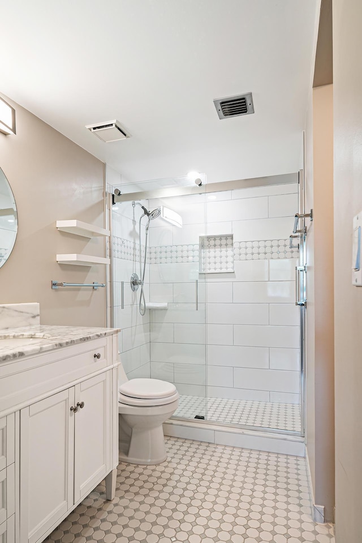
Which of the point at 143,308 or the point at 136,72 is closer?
the point at 136,72

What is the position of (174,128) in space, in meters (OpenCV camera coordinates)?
(-0.04, -0.98, 2.32)

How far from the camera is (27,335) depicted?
164cm

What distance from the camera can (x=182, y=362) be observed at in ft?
8.99

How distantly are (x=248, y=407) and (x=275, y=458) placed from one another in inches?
32.3

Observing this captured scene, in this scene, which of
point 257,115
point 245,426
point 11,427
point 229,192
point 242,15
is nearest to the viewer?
point 11,427

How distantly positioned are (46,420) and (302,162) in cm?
219

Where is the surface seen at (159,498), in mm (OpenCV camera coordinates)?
(-118, 1263, 1882)

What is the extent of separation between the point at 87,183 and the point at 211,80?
1.31 meters

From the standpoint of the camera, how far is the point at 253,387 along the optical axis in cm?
341

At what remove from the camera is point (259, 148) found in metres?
2.64

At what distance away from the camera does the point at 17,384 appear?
47.8 inches

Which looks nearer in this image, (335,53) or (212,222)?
(335,53)

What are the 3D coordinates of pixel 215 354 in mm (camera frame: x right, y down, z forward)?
(366, 875, 3557)

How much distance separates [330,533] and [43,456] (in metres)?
1.39

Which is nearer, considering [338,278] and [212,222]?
[338,278]

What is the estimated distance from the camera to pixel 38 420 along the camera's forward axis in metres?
1.31

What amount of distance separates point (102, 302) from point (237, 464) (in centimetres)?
158

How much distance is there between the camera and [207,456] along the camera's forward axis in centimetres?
237

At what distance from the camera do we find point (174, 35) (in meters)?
1.51

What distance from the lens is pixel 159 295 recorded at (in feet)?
9.07

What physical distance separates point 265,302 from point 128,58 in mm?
2474

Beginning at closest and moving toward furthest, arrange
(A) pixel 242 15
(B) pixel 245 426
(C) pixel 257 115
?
1. (A) pixel 242 15
2. (C) pixel 257 115
3. (B) pixel 245 426
